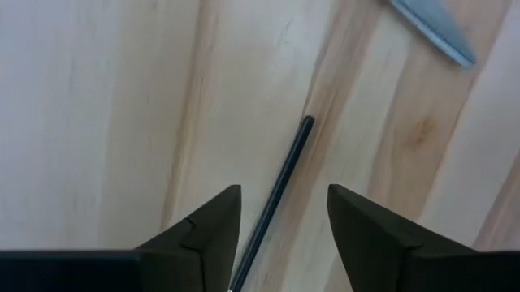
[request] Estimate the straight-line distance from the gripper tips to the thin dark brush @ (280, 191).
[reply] Approx. 2.3 cm.
